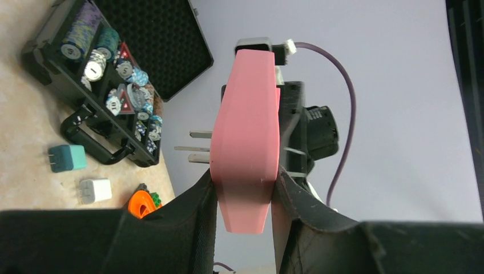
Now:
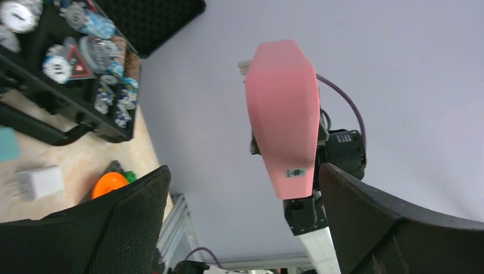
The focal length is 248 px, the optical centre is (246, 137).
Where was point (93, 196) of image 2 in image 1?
[129, 208]
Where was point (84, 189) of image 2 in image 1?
[121, 202]
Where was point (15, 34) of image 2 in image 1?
[90, 82]
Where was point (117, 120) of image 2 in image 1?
[148, 147]
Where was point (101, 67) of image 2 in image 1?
[139, 106]
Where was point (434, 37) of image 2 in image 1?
[393, 76]
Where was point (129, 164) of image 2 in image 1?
[152, 188]
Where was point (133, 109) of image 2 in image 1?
[158, 141]
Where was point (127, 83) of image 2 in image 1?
[155, 119]
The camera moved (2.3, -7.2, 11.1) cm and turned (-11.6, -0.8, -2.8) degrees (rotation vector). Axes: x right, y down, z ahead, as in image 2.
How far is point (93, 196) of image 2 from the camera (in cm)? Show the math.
Same point in image 1: (129, 208)
Lens distortion: small
With the camera's turn undone = (129, 208) rotated by (11.6, 0.8, 2.8) degrees = (135, 150)
Shift in y = 150 − 196 = -46 px
Pixels from centre = 150 − 137 = 13 px
Depth = (focal length × move down − pixels from centre × move ahead) / shift = (248 × (-7.2) − 13 × 11.1) / (-46) = (-1785.6 − 144.3) / (-46) = -1929.9 / (-46) = 42.0 cm
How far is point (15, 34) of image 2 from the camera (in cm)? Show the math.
Same point in image 1: (90, 82)
Lens distortion: small
With the camera's turn undone = (90, 82) rotated by (11.6, 0.8, 2.8) degrees = (88, 19)
Shift in x = 88 − 15 = 73 px
Pixels from centre = 88 − 246 = -158 px
Depth = (focal length × move right − pixels from centre × move ahead) / shift = (248 × 2.3 − (-158) × 11.1) / 73 = (570.4 − (-1753.8)) / 73 = 2324.2 / 73 = 31.8 cm
